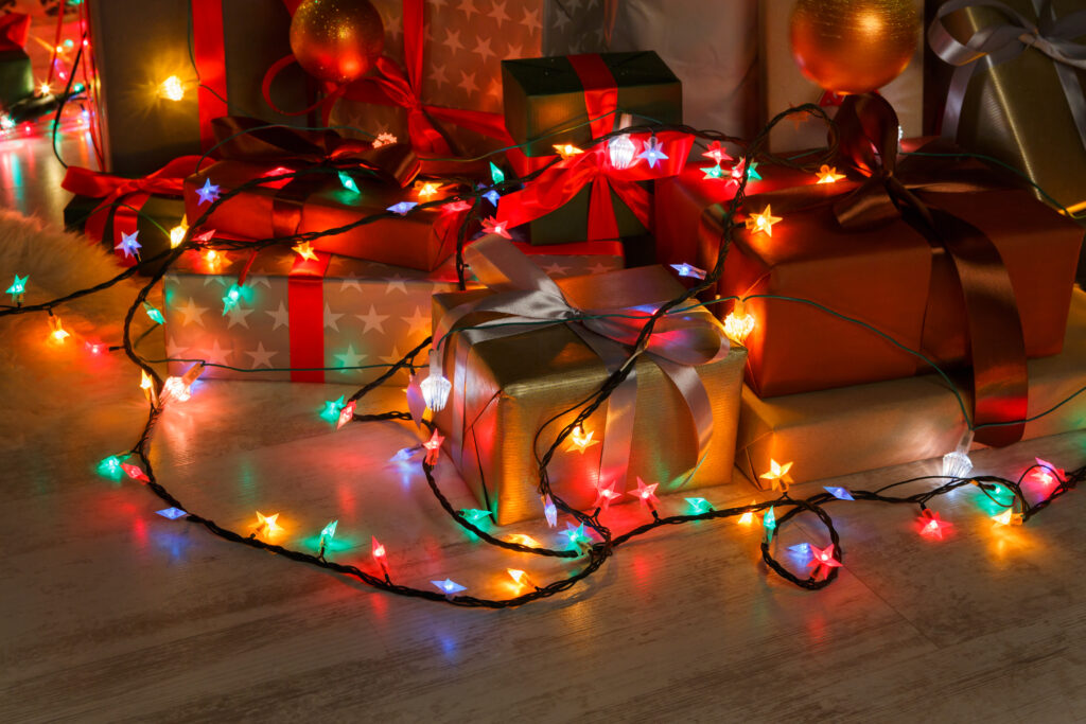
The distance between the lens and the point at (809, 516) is 125.2 centimeters.
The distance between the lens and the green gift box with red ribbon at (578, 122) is 138.7 centimeters.
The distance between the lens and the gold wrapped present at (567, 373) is 119.9 centimeters.
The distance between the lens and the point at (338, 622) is 114.6 centimeters.
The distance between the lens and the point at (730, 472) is 128.4 centimeters.
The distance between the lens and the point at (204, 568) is 119.1 centimeters.
